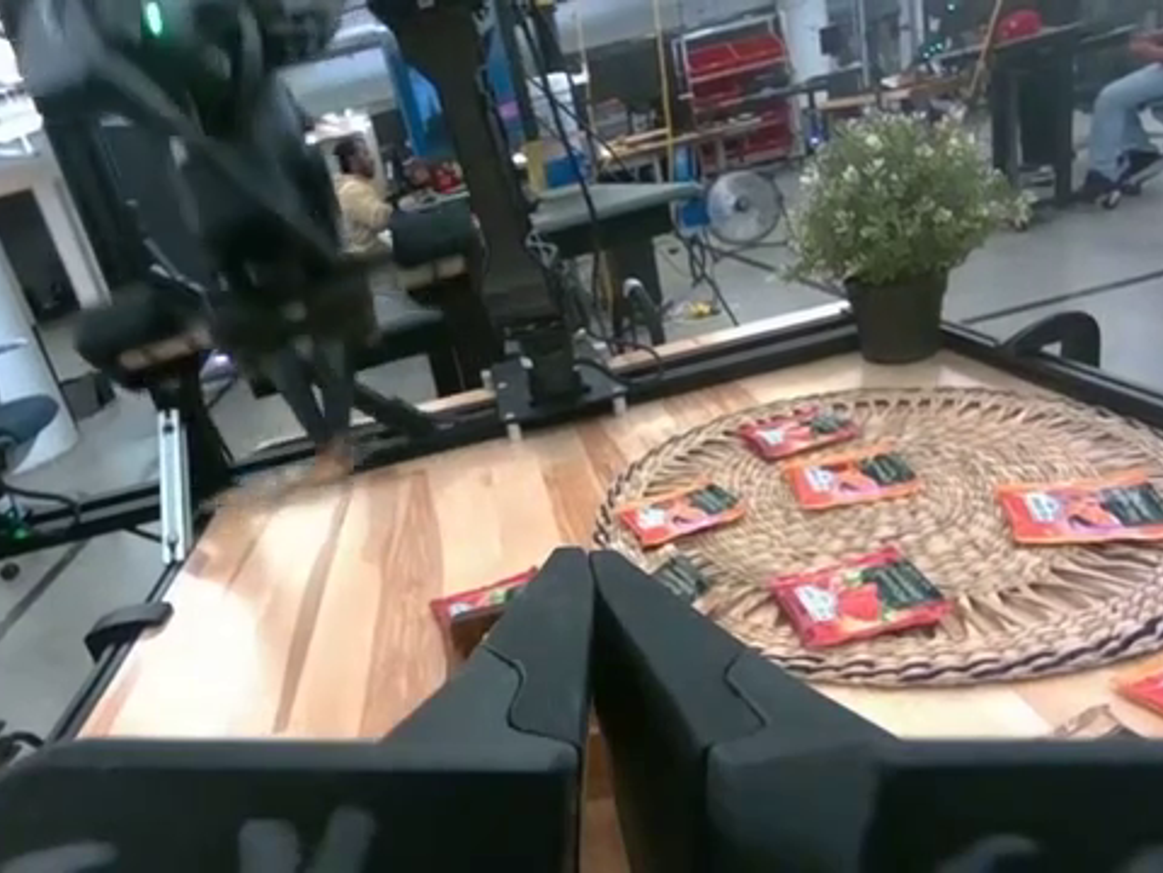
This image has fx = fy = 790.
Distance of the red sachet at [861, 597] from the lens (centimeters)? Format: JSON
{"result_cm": 41.0}
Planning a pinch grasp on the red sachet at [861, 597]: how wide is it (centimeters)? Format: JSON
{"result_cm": 7.6}
